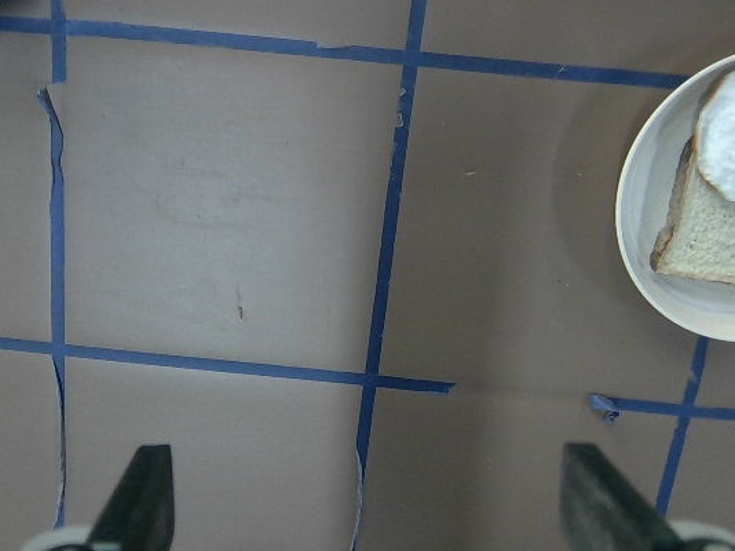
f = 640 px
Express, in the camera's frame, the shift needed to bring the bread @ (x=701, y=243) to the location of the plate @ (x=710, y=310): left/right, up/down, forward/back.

Right 1.8 cm, down 4.8 cm and forward 1.9 cm.

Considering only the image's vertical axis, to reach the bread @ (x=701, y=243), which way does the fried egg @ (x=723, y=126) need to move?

Down.

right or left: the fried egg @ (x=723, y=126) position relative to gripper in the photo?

Right.

